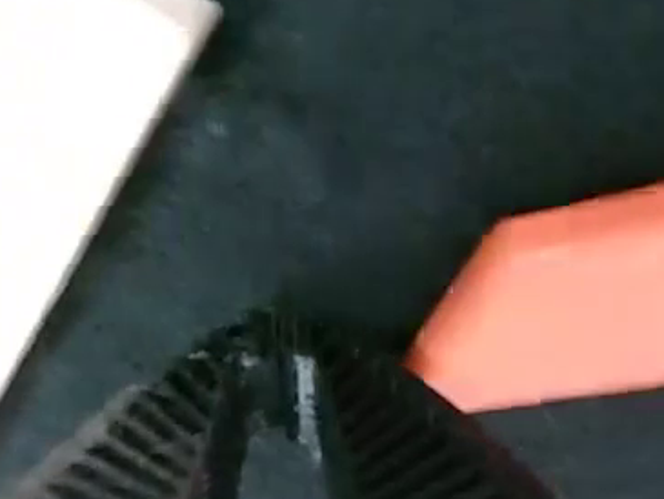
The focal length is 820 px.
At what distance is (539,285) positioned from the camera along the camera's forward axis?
0.103 meters

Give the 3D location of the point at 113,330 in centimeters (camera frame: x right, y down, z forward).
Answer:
(-3.4, 1.3, 13.0)

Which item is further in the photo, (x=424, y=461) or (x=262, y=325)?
(x=262, y=325)

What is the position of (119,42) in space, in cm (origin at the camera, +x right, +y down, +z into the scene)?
(-2.4, -2.4, 9.4)

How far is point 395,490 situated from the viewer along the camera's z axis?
94 millimetres

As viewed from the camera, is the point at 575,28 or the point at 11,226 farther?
the point at 11,226

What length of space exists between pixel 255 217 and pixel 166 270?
0.018 metres

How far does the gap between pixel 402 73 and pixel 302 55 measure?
0.012 metres

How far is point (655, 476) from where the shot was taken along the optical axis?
133mm

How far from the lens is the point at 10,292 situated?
4.90 inches

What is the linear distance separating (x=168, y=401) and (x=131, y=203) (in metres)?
0.027

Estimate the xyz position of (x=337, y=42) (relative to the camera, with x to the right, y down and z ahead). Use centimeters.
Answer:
(0.1, -2.3, 9.3)

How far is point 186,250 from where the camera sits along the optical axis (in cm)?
11.7

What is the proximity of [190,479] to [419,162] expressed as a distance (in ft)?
0.151

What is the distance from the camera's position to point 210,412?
4.16 inches

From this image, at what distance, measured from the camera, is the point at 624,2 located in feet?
0.280

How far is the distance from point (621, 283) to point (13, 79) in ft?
0.255

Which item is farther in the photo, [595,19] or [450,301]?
[450,301]

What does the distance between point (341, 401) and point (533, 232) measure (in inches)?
1.31

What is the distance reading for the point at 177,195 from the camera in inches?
4.35

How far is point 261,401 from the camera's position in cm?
12.2
